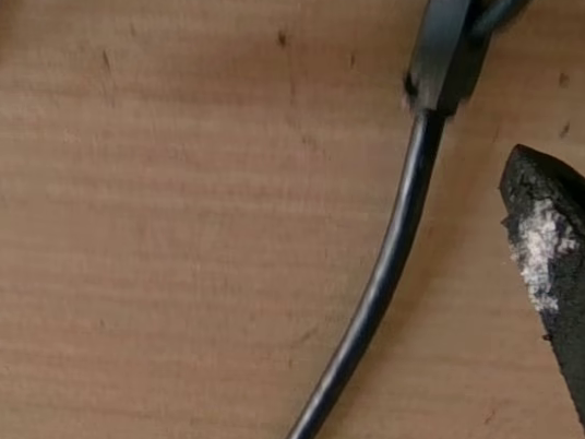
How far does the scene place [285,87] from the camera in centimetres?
15.0

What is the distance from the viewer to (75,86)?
0.144 metres

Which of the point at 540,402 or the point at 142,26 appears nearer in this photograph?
the point at 142,26

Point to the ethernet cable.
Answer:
[369, 317]

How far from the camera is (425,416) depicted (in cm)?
18.8

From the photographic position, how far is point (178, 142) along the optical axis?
0.152 metres

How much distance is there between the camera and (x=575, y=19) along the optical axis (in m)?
0.147

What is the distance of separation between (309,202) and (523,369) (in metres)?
0.070

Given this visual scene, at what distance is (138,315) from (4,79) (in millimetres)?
63

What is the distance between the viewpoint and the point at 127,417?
0.181 meters

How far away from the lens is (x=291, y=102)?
0.496ft

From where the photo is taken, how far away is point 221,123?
15.1cm

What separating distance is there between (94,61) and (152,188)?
3.1 cm

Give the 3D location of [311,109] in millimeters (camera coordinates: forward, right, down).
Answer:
(152, 4, -23)

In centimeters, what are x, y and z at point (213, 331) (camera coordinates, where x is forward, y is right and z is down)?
(17.2, -2.0, 2.7)
